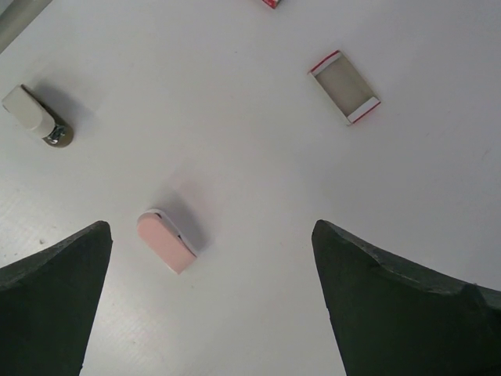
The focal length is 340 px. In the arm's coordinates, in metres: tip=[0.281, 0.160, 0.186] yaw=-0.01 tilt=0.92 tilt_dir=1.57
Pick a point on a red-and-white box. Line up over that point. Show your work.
Red-and-white box: pixel (344, 85)
Spot straight below the gripper: (213, 211)
Offset right in the image ≈ 0.131 m
Offset up in the image ≈ 0.125 m
Image right, in the arm's axes = (cos(yaw), sin(yaw)) = (cos(-0.01), sin(-0.01)) = (1.000, -0.010)
Image up, in the arm's axes = (-sin(yaw), cos(yaw)) = (0.010, 1.000)
Move = offset right · image right + offset up · image up = 0.131 · (1.000, -0.010) + 0.125 · (0.010, 1.000) = (0.132, 0.124) m
New position = tip + move = (0.281, 0.160) + (0.132, 0.124) = (0.413, 0.284) m
Distance to move = √(0.132² + 0.124²) = 0.181 m
Lined up already (within 0.02 m)? 0.181 ≥ 0.02, so no
